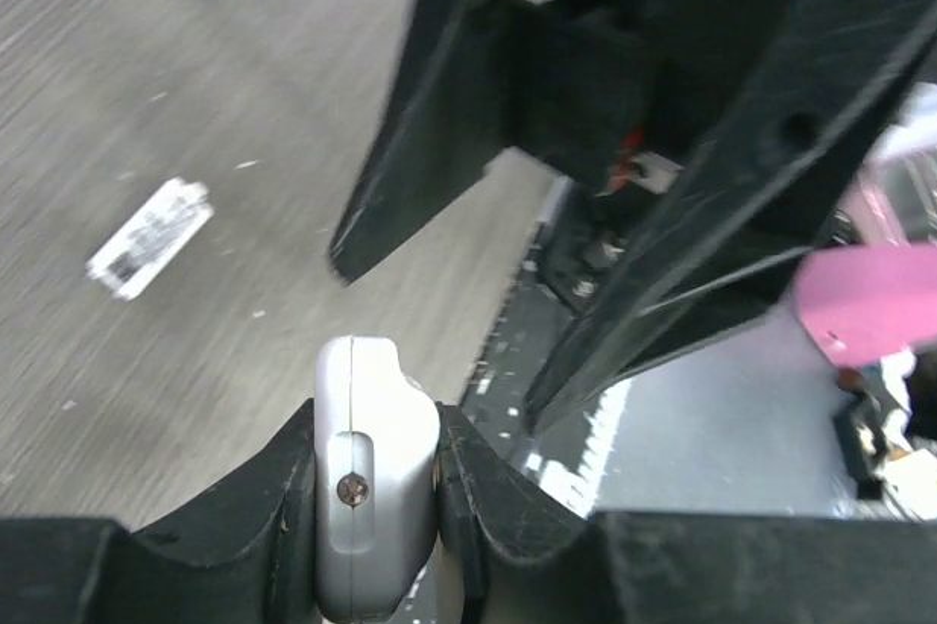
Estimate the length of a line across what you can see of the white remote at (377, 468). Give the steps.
Real size ≈ 4.6 cm
Edge pixels: (377, 337), (377, 621)
Size in the image = 621 - 337 = 284 px
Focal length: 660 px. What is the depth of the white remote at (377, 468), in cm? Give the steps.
Depth = focal length × real size / size in the image = 660 × 4.6 / 284 = 10.7 cm
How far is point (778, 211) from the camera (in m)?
0.148
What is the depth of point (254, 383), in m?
0.314
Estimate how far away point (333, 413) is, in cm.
10.6
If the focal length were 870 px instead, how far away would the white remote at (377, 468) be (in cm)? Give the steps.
Depth = focal length × real size / size in the image = 870 × 4.6 / 284 = 14.1 cm
